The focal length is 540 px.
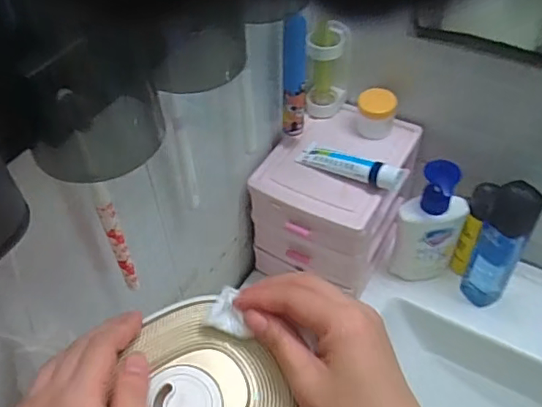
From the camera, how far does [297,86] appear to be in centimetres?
53.2

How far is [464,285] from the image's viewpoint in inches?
25.09

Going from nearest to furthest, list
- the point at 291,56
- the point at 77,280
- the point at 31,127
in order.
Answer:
the point at 31,127 → the point at 77,280 → the point at 291,56

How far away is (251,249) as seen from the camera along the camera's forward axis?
64.6 centimetres

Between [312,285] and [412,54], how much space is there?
0.319 m

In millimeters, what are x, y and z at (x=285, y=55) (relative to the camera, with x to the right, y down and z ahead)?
(14, -142, 516)

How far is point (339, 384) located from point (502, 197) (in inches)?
12.64

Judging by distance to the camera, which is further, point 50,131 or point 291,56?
point 291,56

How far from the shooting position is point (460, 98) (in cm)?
55.3

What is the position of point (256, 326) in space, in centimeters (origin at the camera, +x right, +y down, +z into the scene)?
(-0.9, 7.7, 33.6)

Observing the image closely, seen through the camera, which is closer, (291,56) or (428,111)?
(291,56)

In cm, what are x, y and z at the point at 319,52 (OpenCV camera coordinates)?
(5.0, -15.7, 55.8)

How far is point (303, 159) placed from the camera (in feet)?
1.885

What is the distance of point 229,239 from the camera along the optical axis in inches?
23.62

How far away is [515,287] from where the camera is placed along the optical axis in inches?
25.18

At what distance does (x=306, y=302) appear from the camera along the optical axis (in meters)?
0.313

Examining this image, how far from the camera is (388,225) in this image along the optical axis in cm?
63.2

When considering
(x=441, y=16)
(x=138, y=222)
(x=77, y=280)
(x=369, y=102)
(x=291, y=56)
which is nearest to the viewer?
(x=77, y=280)

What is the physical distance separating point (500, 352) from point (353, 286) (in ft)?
0.624

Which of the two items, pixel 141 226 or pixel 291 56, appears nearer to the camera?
pixel 141 226

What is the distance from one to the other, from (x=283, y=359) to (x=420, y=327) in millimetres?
384

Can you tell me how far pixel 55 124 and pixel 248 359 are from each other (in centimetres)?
18.3

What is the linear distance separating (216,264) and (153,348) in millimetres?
260
